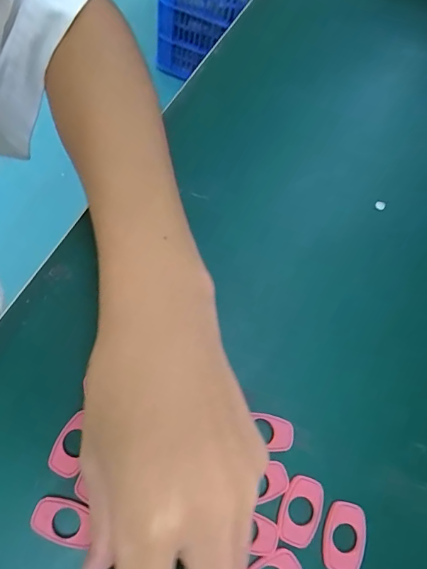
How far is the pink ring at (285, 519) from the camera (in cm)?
19.3
